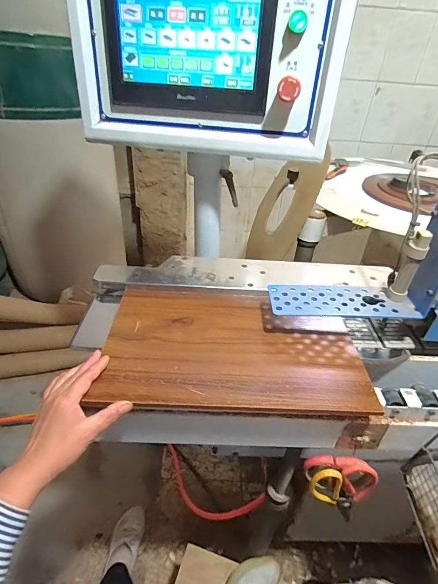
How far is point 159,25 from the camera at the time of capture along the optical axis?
54.1 cm

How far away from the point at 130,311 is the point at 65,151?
4.151 feet

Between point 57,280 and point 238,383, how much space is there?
1692 mm

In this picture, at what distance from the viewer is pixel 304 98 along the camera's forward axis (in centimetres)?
55.8

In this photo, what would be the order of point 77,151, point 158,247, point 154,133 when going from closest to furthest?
point 154,133, point 77,151, point 158,247

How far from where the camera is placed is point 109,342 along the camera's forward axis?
0.508m

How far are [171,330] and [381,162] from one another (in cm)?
136.5

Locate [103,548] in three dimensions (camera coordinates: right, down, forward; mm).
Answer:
(-360, 801, 1065)

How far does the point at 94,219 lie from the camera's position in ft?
5.950

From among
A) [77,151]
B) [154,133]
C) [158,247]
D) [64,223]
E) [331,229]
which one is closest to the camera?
[154,133]

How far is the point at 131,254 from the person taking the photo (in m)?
2.458

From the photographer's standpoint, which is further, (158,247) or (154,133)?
(158,247)

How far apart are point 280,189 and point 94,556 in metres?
1.392

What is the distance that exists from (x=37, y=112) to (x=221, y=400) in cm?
151.4

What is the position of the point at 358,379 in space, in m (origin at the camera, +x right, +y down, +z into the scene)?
(0.198, 0.124, 0.484)

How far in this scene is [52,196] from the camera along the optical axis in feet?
5.283

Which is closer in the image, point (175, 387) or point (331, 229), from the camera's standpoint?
point (175, 387)

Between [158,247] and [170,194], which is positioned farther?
[158,247]

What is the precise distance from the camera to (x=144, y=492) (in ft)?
3.991

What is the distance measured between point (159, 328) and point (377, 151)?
2.066 metres

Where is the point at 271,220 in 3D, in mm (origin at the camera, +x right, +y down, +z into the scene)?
(206, -279, 1329)

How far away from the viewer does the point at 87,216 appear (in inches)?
69.85

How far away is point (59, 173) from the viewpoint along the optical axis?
5.111 ft
